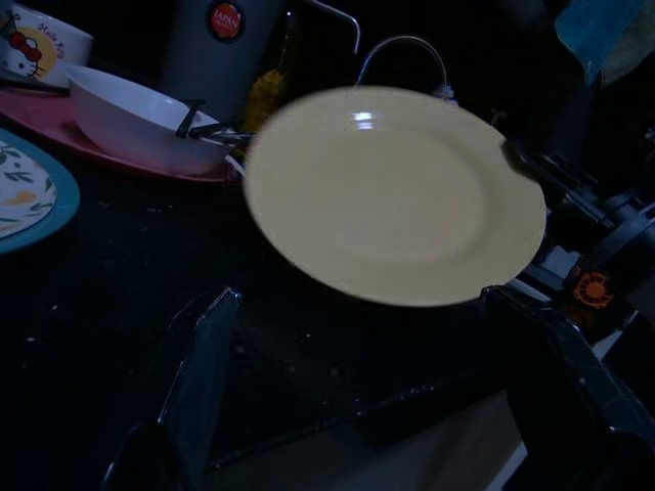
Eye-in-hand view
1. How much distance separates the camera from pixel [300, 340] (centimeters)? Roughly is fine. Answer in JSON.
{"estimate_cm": 22}
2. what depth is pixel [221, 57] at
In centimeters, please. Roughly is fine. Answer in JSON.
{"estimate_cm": 52}
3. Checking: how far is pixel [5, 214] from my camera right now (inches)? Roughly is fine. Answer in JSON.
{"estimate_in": 7}
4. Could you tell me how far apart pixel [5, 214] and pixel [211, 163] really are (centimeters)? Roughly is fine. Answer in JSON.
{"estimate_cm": 21}
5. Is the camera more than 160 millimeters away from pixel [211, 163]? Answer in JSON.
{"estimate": true}
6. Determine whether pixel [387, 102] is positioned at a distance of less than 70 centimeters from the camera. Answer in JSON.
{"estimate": true}
